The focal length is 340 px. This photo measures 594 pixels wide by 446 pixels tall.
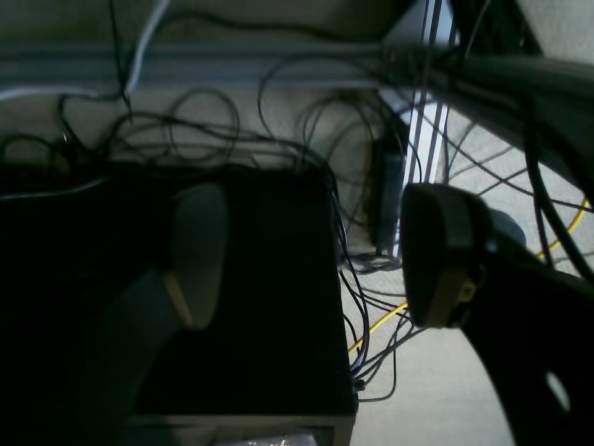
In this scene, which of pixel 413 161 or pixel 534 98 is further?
pixel 413 161

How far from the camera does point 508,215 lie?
27.77 inches

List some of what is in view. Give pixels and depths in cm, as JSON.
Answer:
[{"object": "dark box", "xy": [266, 297], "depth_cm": 35.1}]

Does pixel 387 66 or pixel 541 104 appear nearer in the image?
pixel 541 104

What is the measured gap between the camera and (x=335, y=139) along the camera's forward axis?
0.646 m

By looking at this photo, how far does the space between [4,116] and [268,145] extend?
496mm

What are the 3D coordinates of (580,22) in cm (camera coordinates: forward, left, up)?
(56.7, -51.2, 36.3)

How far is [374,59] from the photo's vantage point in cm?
55.3

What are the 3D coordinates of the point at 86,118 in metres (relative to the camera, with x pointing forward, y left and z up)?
(0.659, 0.391, 0.195)

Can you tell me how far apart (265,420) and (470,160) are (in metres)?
0.611

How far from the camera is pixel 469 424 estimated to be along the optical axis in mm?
1021

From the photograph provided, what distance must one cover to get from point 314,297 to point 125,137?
53.3 centimetres

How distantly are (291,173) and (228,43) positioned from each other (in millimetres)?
243

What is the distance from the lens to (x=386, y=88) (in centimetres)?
57.1

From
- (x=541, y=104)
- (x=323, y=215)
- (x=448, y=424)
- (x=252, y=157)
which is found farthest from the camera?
(x=448, y=424)

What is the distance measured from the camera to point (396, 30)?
54.4cm

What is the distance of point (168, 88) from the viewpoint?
0.618 m

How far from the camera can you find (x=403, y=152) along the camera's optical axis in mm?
623
